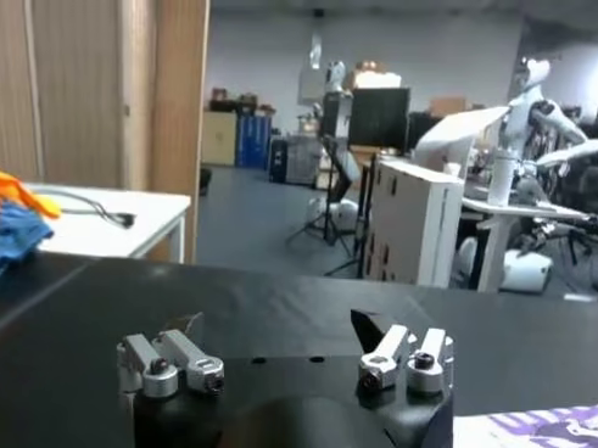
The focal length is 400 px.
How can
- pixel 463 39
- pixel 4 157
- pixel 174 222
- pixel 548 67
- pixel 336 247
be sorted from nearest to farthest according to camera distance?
pixel 174 222, pixel 4 157, pixel 548 67, pixel 336 247, pixel 463 39

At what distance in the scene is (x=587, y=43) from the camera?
6.27 metres

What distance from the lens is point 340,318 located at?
543 millimetres

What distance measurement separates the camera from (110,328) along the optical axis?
45.8 centimetres

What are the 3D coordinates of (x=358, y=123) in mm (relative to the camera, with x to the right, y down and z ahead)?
(336, -574, 2330)

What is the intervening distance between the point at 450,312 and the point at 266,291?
26.8 cm

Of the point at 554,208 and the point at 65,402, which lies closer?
the point at 65,402

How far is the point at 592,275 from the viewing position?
3.34 m

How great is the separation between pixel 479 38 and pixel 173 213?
6819mm

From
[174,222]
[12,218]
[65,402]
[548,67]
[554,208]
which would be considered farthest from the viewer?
[548,67]

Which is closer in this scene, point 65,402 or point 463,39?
point 65,402

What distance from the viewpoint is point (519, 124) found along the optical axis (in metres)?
2.70

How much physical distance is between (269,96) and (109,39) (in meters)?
5.18

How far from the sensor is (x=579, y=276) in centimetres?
329.6

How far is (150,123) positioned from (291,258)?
1.53m

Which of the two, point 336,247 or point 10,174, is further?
point 336,247

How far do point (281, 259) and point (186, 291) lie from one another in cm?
259.4

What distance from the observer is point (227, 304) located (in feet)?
1.79

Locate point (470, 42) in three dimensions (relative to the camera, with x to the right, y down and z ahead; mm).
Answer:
(2653, -2828, 6442)

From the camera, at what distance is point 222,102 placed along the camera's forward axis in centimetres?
678.2

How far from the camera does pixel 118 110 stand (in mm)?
1804

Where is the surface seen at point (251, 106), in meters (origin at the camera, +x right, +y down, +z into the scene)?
(-0.823, -2.002, 6.783)

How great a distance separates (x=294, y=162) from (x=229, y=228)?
2964mm
